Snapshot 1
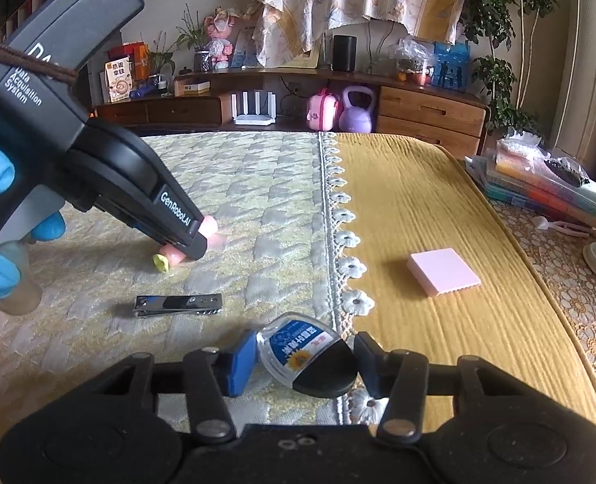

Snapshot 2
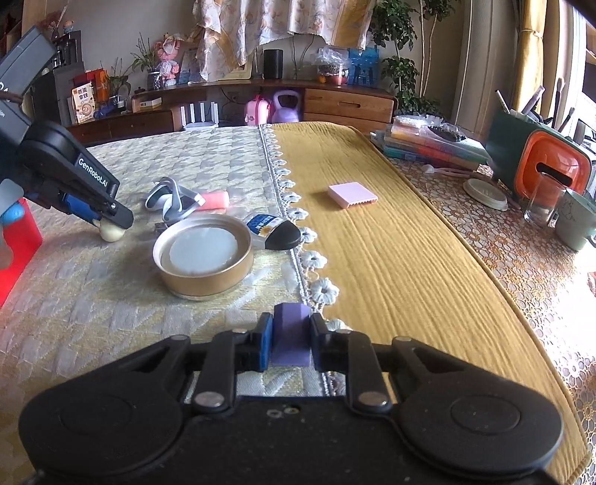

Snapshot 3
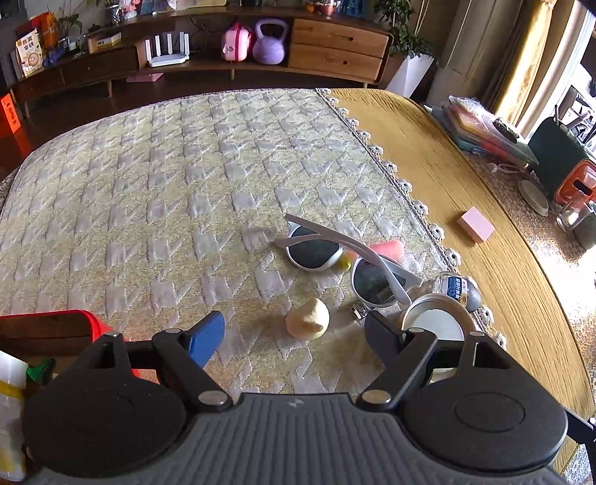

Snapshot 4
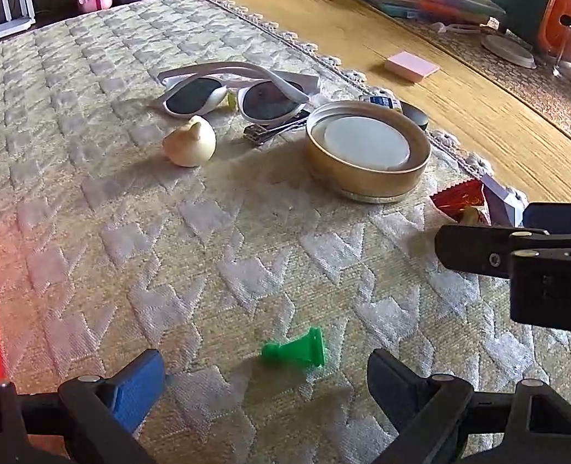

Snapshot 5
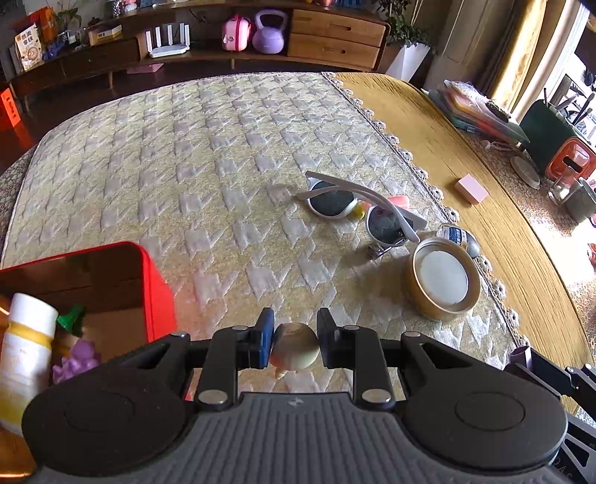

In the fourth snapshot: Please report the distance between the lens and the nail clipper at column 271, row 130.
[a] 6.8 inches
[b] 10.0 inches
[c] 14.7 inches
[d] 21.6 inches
b
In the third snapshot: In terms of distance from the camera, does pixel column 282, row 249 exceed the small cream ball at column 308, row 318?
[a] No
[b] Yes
b
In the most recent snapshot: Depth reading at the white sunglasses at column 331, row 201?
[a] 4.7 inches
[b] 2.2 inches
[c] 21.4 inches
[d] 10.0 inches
d
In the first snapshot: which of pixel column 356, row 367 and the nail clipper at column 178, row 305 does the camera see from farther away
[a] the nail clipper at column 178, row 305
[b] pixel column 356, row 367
a
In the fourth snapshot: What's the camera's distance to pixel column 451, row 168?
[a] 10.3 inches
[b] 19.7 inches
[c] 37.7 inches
a
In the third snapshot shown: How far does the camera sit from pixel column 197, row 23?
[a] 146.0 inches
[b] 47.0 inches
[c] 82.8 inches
b
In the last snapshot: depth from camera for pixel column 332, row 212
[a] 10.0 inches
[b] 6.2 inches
a
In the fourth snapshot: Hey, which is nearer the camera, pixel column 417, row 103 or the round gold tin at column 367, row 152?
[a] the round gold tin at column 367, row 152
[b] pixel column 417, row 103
a
